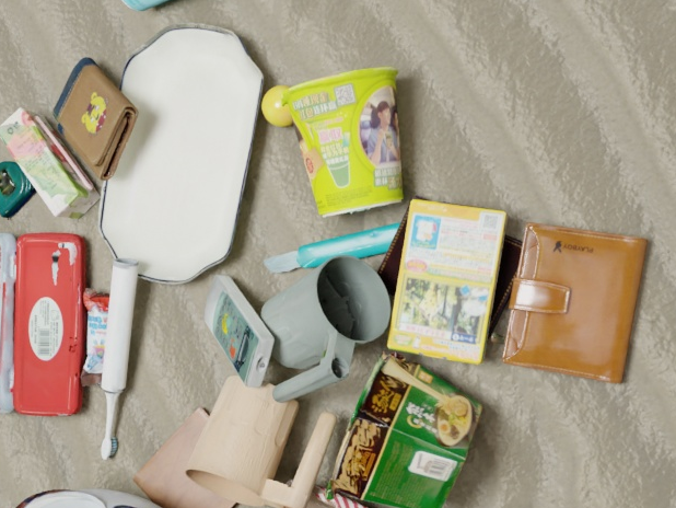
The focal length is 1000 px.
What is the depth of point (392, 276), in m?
0.929
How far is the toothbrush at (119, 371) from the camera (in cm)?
106.0
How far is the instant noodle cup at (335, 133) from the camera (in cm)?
94.0
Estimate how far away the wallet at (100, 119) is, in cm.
105.1
